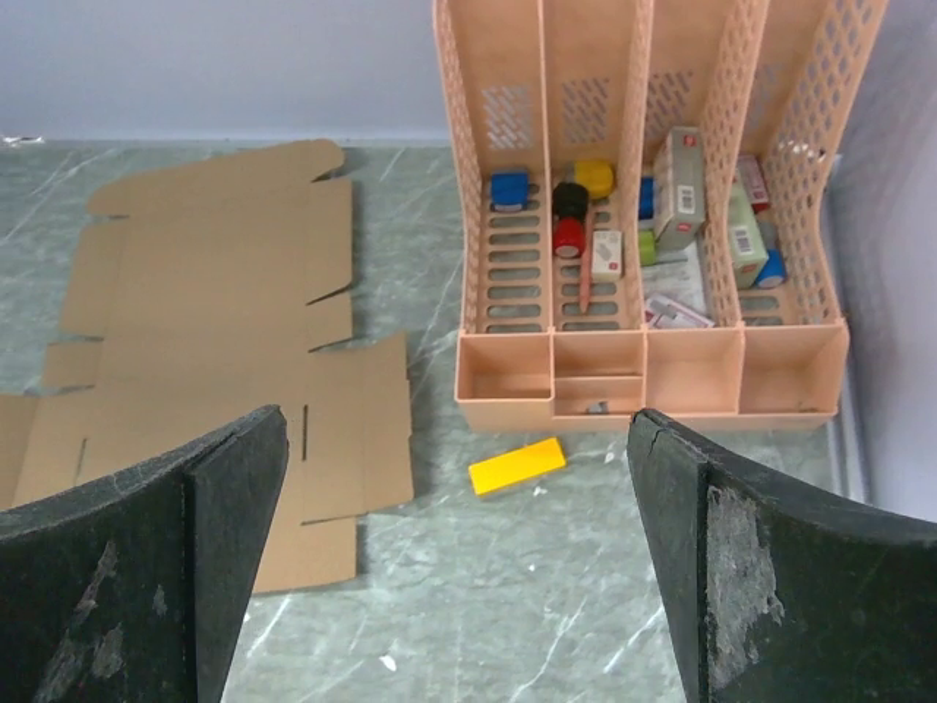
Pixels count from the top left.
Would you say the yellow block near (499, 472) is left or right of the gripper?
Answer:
Right!
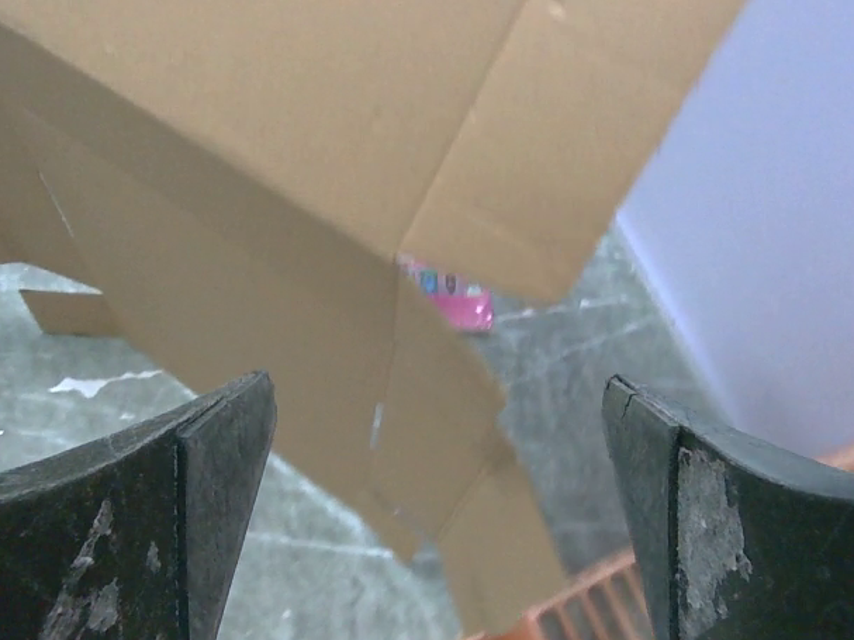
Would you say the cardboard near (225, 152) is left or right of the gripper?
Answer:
Left!
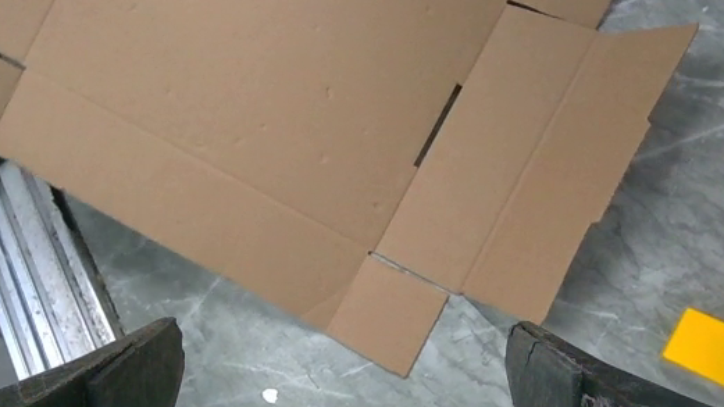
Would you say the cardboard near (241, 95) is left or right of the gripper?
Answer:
Left!
